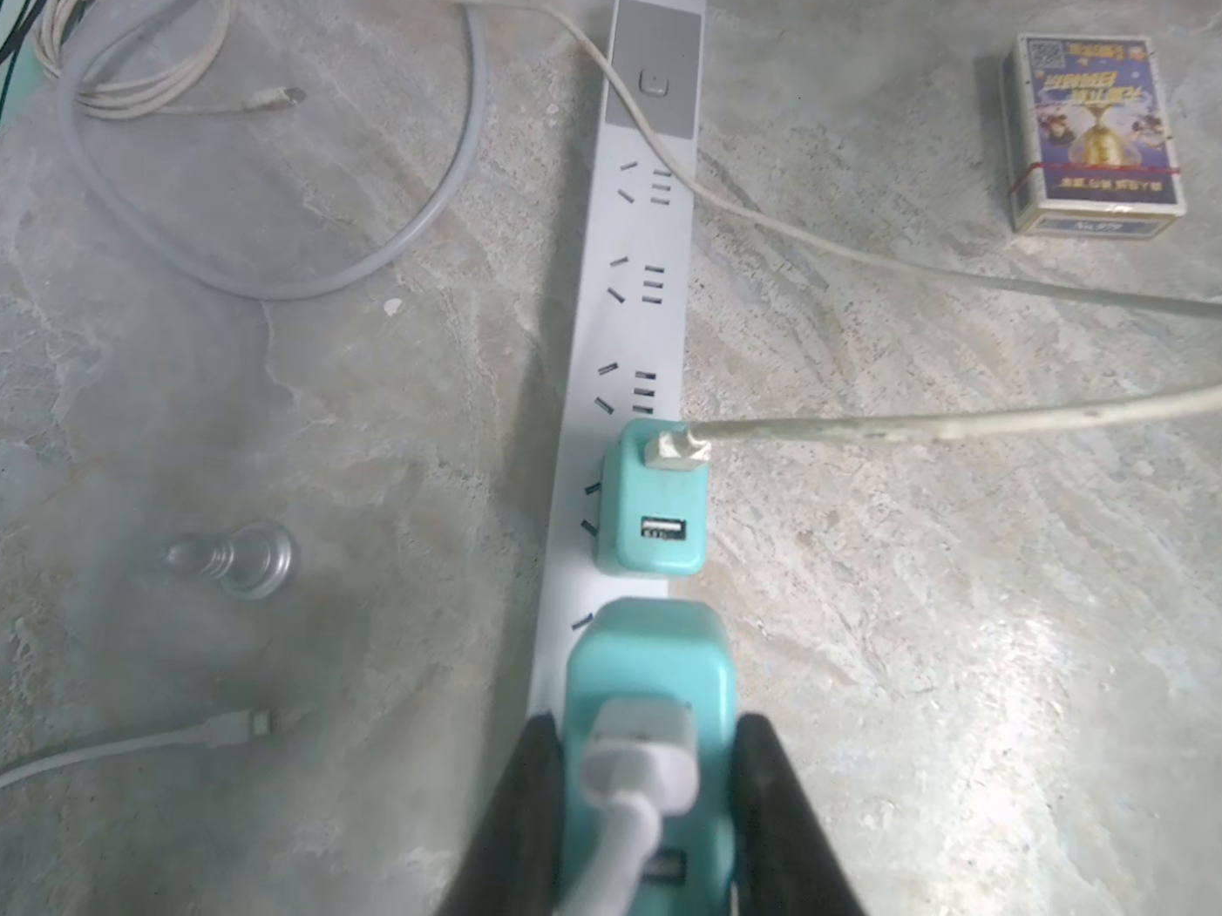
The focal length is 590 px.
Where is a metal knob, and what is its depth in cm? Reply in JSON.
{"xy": [251, 558], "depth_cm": 22.5}
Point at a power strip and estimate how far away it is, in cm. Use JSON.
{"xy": [634, 264], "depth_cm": 23.5}
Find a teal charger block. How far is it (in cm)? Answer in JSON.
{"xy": [652, 525], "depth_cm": 15.9}
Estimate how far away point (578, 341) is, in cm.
22.4
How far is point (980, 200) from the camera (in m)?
0.272
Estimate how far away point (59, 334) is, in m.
0.276
